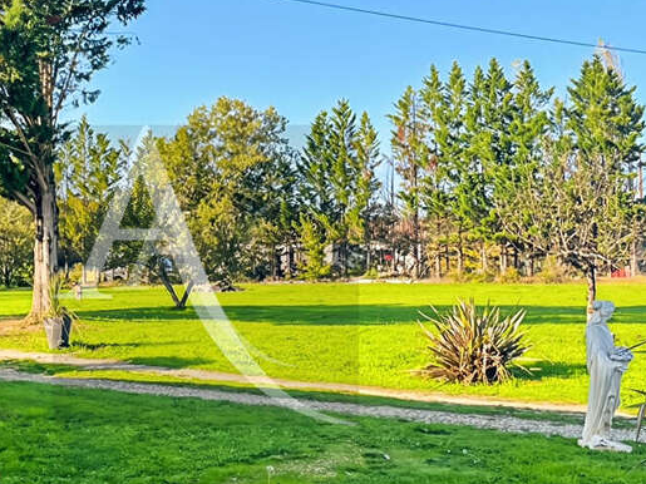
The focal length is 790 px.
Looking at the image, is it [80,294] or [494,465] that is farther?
[80,294]

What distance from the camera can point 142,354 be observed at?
16575 mm

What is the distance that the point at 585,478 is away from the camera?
23.1 ft

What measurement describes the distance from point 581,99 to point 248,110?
1916cm

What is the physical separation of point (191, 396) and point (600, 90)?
132 ft

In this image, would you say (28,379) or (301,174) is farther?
(301,174)

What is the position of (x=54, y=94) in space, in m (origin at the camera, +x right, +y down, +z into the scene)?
(-7.31, -4.03, 20.82)

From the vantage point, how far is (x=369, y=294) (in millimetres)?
37154

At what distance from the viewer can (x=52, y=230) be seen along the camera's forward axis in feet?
68.0

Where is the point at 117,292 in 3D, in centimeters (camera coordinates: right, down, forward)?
(-937, 231, 3486)

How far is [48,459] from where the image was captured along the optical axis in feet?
24.2

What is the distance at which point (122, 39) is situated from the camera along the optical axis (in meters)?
21.3

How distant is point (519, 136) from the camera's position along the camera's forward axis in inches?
1860

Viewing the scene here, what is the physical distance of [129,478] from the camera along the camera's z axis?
22.3 feet

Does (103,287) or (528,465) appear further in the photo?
(103,287)

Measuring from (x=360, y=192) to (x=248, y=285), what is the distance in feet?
35.3

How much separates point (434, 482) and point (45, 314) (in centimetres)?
1547

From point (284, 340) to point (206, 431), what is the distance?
34.2 feet

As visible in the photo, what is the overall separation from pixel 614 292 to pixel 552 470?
29210mm

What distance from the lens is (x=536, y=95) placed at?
48.1 m

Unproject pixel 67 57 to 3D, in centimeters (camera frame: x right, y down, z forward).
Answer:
(-688, -499, 2064)

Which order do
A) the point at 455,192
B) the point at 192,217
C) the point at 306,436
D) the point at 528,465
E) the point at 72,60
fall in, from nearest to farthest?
the point at 528,465 → the point at 306,436 → the point at 72,60 → the point at 192,217 → the point at 455,192

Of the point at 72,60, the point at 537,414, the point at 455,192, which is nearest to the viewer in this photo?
the point at 537,414
